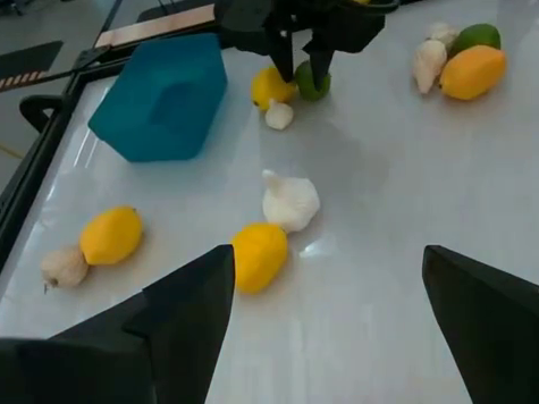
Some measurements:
For 'the gripper does not have the yellow fruit located at (110,237) on its ___ side' to be inaccurate in the camera view, which word goes in the blank, right or left?
A. left
B. right
Answer:
A
If the gripper moved right, as seen from its wrist camera, would that carry it toward the yellow fruit located at (110,237)?
A. yes
B. no
Answer:
B
To keep a tool well away from the olive-green oval fruit located at (481,34), on which side of the garlic bulb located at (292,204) should it wait, right or left in the image?
A. right
B. left
Answer:
B
A sideways reach starts at the garlic bulb and ends at the olive-green oval fruit located at (481,34). Which image direction is that, right or left?
A. left
B. right
Answer:
B
